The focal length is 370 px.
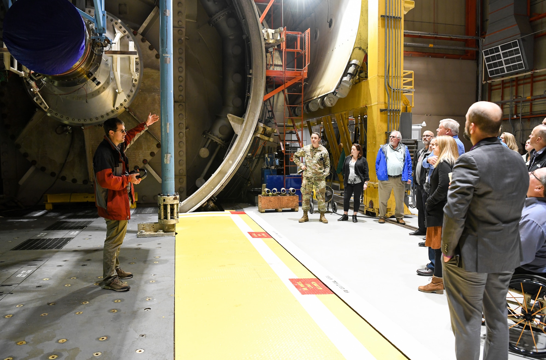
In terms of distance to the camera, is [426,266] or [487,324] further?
[426,266]

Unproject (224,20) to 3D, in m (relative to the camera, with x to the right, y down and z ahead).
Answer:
(-1.07, -3.53, 8.16)

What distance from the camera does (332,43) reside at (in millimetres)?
9195

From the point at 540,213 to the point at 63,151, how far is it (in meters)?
7.66

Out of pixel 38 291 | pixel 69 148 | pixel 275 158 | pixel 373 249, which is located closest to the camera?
pixel 38 291

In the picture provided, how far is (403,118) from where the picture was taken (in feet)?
23.2

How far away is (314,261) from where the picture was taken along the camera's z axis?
411cm

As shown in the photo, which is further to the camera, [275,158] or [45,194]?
[275,158]

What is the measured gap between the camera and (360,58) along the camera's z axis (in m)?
7.76

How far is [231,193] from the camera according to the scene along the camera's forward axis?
30.2 feet

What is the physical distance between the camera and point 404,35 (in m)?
14.7

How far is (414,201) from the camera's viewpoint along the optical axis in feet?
25.3

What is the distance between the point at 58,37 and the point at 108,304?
2.55 m

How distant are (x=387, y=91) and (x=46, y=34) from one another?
5.59m

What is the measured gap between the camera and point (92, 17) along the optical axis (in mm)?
4324

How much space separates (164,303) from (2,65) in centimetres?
425

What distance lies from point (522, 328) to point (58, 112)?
23.6 ft

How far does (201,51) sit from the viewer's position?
8695 millimetres

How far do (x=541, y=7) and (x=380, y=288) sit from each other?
45.2 feet

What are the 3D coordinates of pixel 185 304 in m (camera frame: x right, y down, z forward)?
(-0.70, 1.00, 2.95)

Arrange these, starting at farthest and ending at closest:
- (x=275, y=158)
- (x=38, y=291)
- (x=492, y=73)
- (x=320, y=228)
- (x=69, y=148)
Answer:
(x=492, y=73) → (x=275, y=158) → (x=69, y=148) → (x=320, y=228) → (x=38, y=291)

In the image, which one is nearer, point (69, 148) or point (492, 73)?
point (69, 148)

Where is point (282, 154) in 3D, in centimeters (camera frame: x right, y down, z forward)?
(22, -63, 892)
